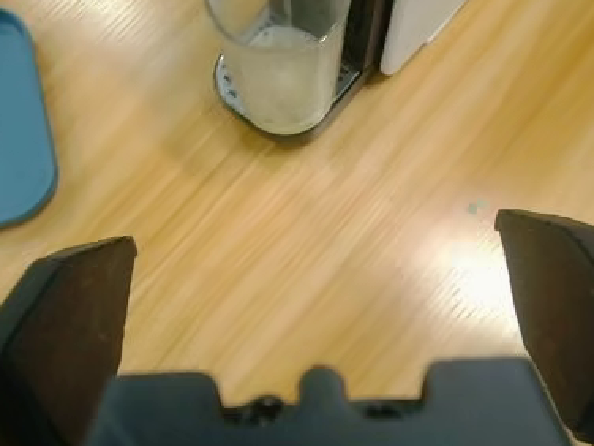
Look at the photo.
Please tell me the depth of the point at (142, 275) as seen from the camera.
The camera is 31.6 cm from the point at (142, 275).
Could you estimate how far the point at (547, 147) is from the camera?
Maybe 33.6 cm.
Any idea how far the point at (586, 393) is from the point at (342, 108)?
28.2 cm
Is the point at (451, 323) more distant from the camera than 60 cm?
No.
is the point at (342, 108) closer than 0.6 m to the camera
Yes.
